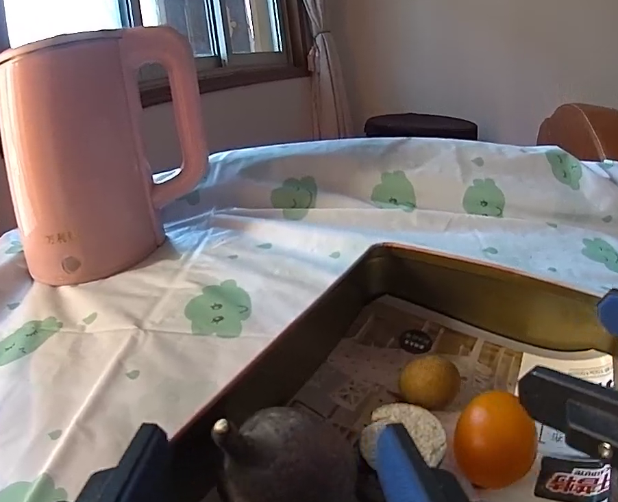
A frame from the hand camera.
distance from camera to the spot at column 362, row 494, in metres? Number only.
0.134
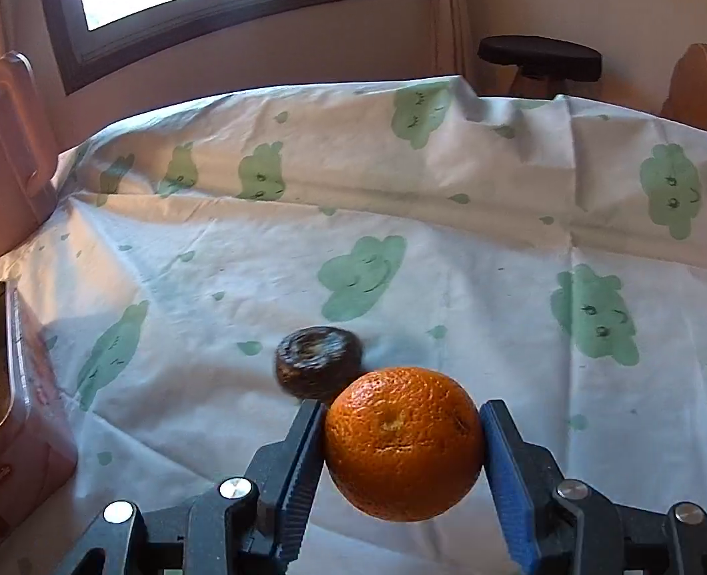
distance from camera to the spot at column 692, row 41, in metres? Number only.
1.209
